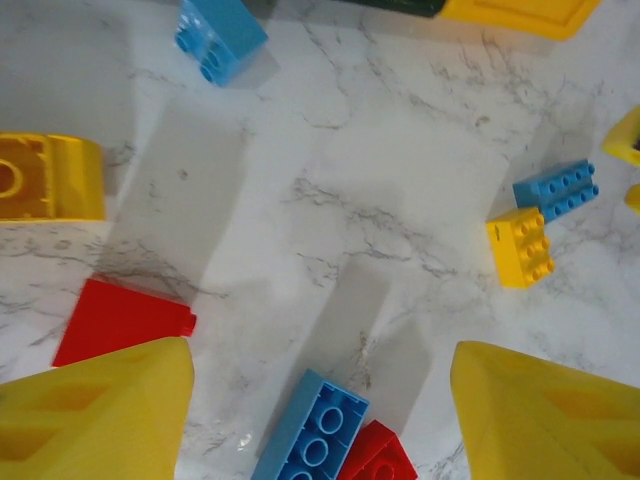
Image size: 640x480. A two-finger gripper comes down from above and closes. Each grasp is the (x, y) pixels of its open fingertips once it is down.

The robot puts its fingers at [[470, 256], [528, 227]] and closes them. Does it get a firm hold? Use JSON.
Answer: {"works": false, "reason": "blocked"}

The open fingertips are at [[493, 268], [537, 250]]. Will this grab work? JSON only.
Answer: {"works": true}

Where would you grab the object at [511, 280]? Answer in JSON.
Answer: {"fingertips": [[478, 201], [536, 296]]}

